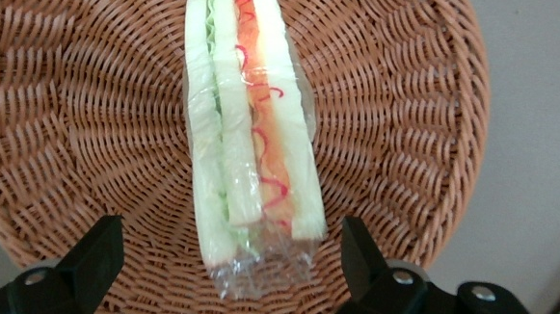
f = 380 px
To point my fingers straight at the sandwich located at (246, 117), up or down in my image?
A) down B) up
B
Give the horizontal offset in the image from the fingertips to the basket located at (58, 60).
A) right by 12 cm B) left by 12 cm
B
Find the gripper-frame vertical offset from the pointing axis to the basket located at (58, 60).
A) up by 7 cm B) down by 7 cm
A
How far is the basket located at (58, 60) in front of your fingers, counting only the gripper's forward direction?
A) 9 cm B) 19 cm
A
